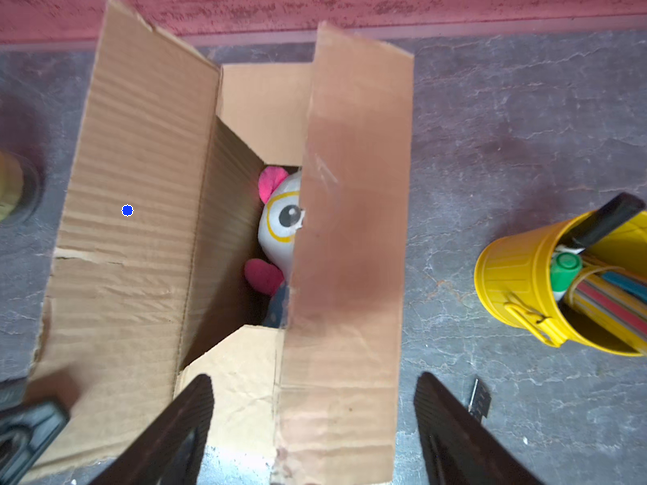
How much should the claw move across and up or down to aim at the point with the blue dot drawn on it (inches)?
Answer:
Left: 4 inches and up: 1 inch
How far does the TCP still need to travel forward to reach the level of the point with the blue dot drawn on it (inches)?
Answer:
3 inches
